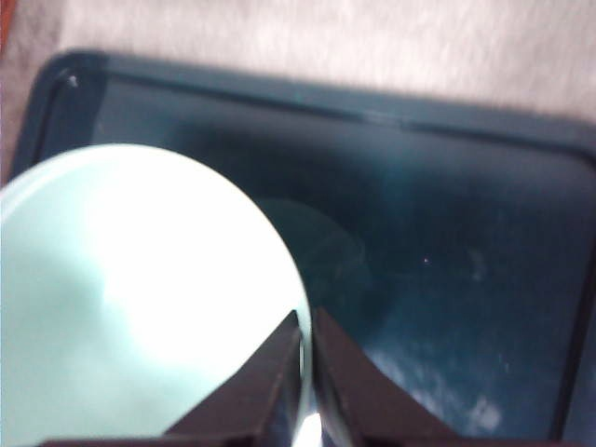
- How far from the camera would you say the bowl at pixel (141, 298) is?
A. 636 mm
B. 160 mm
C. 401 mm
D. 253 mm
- B.
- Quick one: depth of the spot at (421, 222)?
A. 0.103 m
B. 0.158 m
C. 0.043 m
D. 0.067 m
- B.
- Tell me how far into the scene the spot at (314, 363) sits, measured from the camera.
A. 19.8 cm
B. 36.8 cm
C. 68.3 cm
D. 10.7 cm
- D.
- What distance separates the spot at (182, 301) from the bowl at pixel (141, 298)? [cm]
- 1.6 cm
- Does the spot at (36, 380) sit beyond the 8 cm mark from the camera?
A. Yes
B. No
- A.
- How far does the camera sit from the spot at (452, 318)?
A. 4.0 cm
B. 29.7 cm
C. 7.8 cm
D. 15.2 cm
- D.
